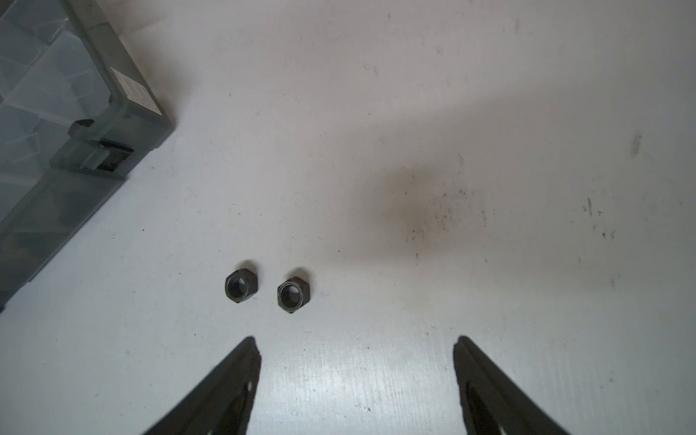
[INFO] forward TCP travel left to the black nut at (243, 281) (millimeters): 87
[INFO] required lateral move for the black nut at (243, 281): left
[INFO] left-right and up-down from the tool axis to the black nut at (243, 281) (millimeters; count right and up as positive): -90, -44
